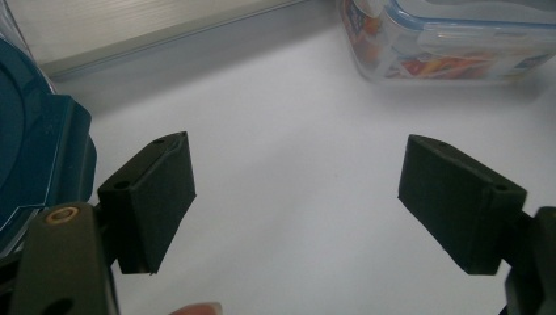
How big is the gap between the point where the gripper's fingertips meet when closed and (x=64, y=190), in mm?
92

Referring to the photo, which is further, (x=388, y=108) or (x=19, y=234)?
(x=388, y=108)

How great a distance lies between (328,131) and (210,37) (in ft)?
0.427

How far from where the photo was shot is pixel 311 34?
0.886ft

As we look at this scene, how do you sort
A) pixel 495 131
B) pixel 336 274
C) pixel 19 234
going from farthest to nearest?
pixel 495 131
pixel 336 274
pixel 19 234

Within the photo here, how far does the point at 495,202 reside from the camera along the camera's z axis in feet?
0.237

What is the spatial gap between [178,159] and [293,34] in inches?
8.31

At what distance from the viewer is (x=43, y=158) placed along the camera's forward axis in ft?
0.362

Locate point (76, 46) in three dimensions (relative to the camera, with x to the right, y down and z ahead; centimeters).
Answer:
(-14.2, -7.8, 19.9)

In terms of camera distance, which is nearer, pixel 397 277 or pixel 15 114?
pixel 15 114

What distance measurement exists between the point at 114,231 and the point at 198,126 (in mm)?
137

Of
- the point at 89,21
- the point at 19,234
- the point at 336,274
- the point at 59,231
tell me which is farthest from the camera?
the point at 89,21

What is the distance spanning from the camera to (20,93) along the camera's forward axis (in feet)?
0.398

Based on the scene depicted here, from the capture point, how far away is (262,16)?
0.269m

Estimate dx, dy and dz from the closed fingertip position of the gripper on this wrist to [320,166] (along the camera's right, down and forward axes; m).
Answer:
(0.026, 0.011, 0.098)

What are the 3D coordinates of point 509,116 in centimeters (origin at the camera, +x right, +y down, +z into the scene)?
(22.0, -4.0, 26.9)

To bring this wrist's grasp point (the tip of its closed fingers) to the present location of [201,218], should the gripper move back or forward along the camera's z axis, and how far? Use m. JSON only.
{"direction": "forward", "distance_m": 0.066}

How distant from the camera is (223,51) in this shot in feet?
0.786

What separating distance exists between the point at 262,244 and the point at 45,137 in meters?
0.120

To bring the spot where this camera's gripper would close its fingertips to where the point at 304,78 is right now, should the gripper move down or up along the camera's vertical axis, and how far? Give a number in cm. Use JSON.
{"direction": "up", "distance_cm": 6.3}

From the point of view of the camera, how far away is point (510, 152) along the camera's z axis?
247 mm

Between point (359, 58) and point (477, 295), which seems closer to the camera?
point (477, 295)

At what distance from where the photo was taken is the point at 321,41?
268 mm

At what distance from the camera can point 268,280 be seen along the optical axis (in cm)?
16.4

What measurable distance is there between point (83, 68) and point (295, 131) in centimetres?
16.2

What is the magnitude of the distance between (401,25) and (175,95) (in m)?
0.169

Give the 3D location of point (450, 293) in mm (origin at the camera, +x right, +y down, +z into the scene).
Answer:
(110, 86, 180)
